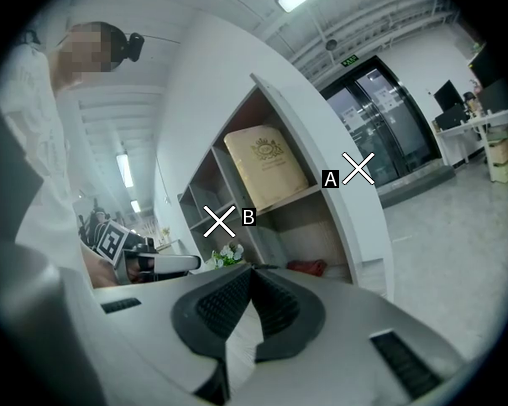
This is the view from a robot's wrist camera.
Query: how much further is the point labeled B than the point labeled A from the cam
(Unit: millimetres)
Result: 493 mm
